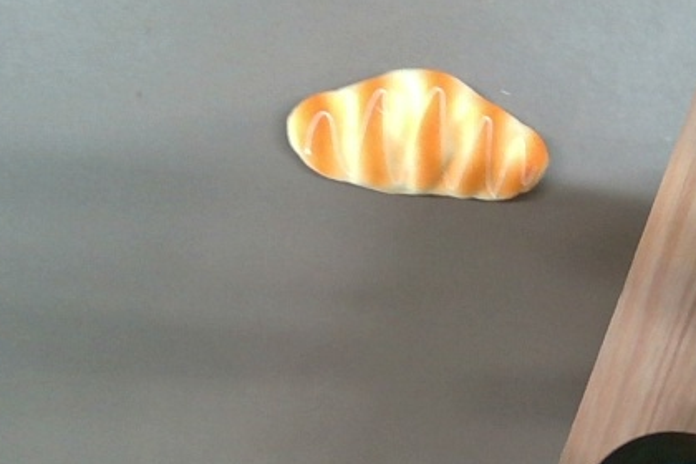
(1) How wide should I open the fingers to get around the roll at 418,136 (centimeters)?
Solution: around 6.2 cm
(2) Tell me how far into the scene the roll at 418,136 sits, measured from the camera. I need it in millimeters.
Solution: around 315 mm
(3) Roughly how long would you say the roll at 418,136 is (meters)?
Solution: around 0.131 m
